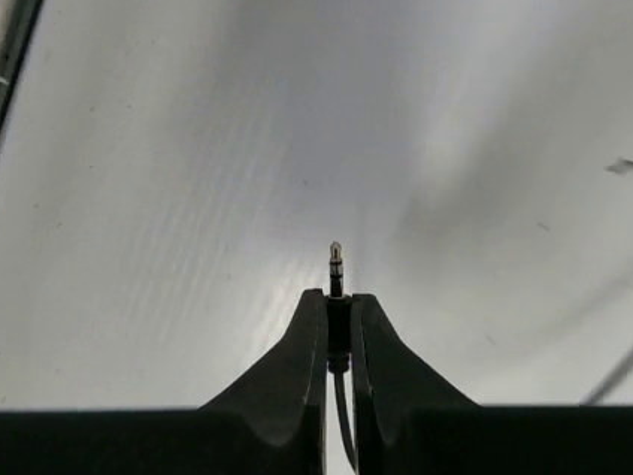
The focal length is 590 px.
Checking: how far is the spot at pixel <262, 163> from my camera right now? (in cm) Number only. 19.7
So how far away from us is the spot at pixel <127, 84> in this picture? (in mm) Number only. 192
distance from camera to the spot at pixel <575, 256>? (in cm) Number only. 20.0
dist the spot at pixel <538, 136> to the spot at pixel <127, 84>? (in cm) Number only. 13.5
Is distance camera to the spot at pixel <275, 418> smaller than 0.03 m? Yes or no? No.
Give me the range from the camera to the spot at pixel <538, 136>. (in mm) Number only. 189
